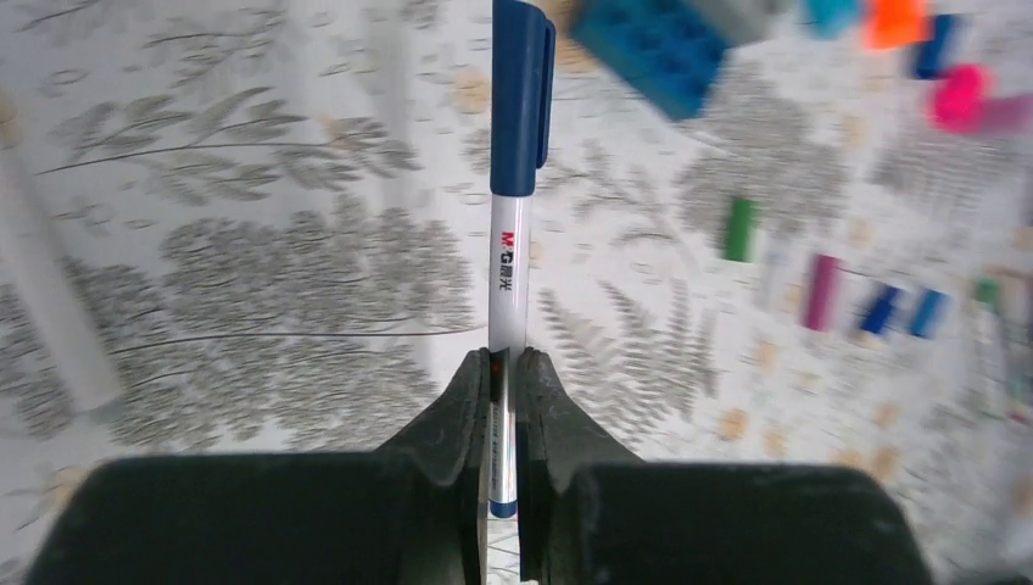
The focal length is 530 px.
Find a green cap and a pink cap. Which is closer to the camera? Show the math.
Green cap: at (741, 218), depth: about 25.6 cm
Pink cap: at (955, 109), depth: about 30.1 cm
Depths: 25.6 < 30.1
Closer to the camera: green cap
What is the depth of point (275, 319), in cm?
18.6
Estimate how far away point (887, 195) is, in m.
0.306
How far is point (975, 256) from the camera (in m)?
0.355
